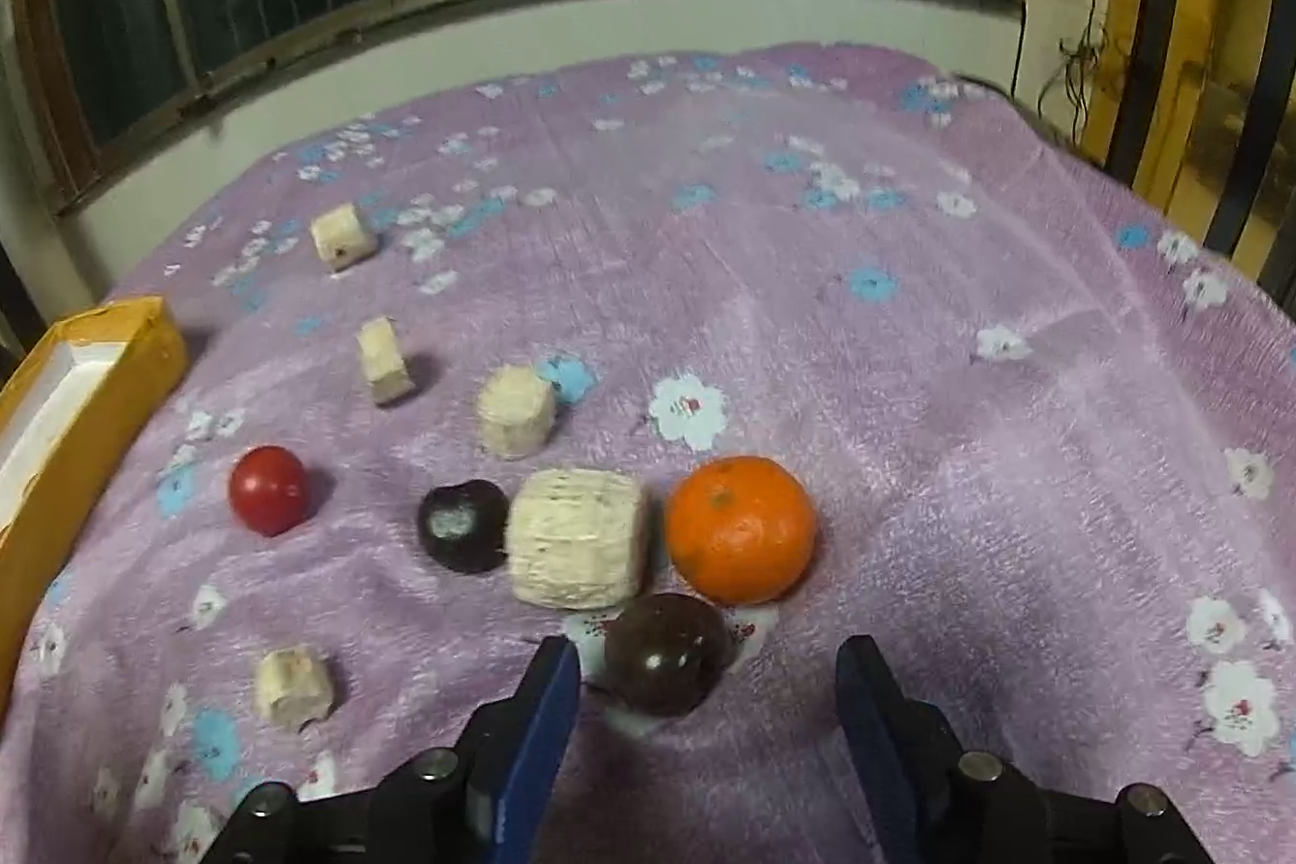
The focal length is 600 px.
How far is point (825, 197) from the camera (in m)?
0.248
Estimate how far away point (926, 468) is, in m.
0.147
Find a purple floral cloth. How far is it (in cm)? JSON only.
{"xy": [1118, 525], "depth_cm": 13.3}
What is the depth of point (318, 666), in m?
0.123
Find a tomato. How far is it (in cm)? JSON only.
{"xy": [267, 490], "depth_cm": 14.5}
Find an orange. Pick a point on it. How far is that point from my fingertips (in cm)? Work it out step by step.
Where the fingertips would meet: at (709, 666), depth ≈ 12.9 cm
Orange: at (741, 525), depth ≈ 12.5 cm
Ahead = object depth - fingertip depth = 12.5 - 12.9 = -0.4 cm
Right of the fingertips ≈ 0.6 cm
Down from the fingertips ≈ -3.2 cm
Distance = √(ahead² + right² + down²) = √((-0.4)² + 0.6² + (-3.2)²) = 3.3 cm
